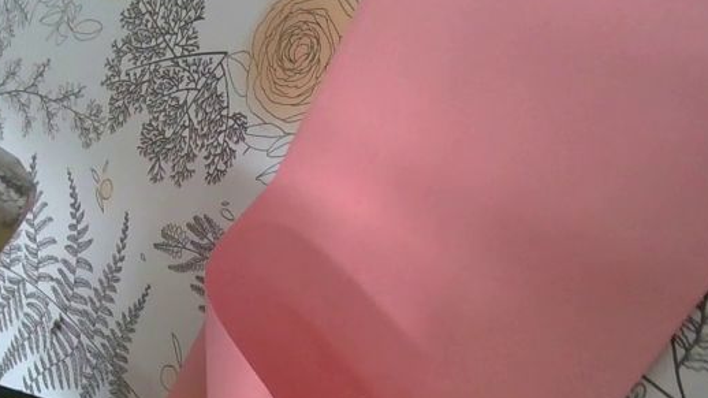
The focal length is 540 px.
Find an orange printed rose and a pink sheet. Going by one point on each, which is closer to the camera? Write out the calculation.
Orange printed rose: at (295, 40), depth ≈ 14.6 cm
Pink sheet: at (484, 234), depth ≈ 11.2 cm
Comparison: 11.2 < 14.6
Closer: pink sheet
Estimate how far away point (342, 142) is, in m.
0.134
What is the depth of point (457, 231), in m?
0.116
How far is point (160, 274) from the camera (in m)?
0.172
